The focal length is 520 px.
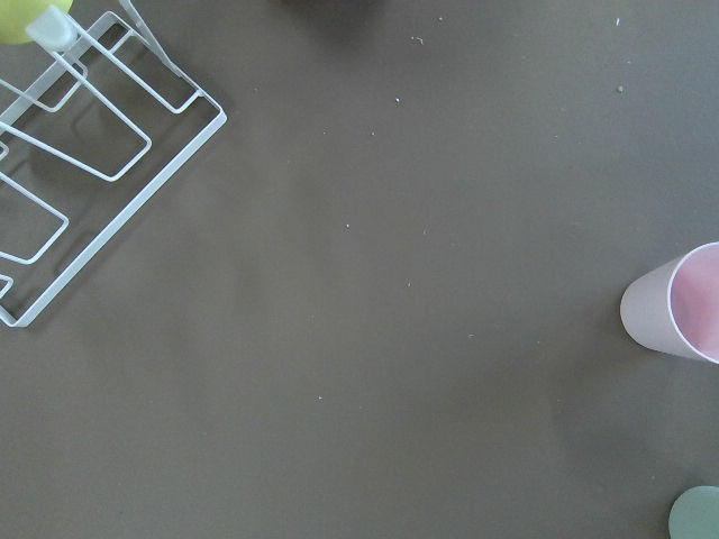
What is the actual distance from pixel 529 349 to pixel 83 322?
0.335 meters

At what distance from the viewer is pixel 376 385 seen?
0.387 m

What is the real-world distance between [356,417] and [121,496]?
0.583 ft

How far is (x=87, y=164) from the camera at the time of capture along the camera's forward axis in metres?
0.411

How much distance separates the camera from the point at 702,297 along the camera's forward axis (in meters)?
0.380

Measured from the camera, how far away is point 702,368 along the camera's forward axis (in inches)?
15.32

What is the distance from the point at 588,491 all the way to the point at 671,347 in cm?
12.1

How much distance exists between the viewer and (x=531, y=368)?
1.275ft

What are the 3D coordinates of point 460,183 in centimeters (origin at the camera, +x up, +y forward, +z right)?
(7.0, 40.9, 7.8)

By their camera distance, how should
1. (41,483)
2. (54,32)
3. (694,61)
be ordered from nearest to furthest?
1. (54,32)
2. (41,483)
3. (694,61)

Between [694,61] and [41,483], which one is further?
[694,61]

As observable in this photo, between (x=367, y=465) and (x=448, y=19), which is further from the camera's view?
(x=448, y=19)

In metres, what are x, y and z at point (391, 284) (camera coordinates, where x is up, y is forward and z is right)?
(-0.009, 0.398, 0.024)

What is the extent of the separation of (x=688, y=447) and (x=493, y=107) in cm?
29.5

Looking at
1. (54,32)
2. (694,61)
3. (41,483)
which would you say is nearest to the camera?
(54,32)

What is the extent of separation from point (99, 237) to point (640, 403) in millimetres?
426

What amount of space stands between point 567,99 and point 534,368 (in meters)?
0.216

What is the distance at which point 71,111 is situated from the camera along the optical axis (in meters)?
0.417

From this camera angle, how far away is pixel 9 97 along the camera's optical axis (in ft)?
1.373

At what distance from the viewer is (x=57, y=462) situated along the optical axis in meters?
0.378

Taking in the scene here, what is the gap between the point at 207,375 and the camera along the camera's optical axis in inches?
15.26

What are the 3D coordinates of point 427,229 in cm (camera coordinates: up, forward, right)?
(3.3, 40.4, 5.2)

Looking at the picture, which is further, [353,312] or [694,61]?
[694,61]
